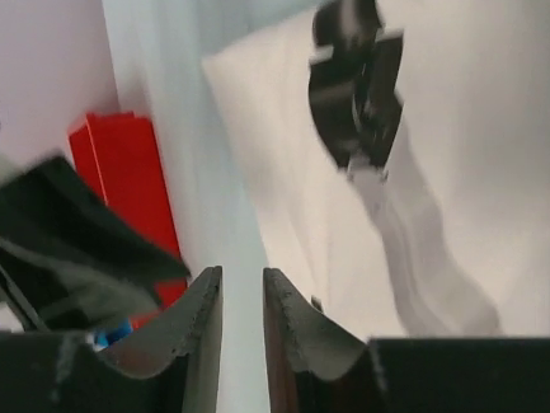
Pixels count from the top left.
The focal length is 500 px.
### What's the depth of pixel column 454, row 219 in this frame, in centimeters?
It's roughly 21.9 centimeters from the lens.

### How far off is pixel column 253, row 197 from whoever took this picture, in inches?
I'd say 14.7 inches.

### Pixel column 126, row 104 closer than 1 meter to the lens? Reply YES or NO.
YES

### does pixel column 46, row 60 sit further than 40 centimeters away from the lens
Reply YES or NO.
YES

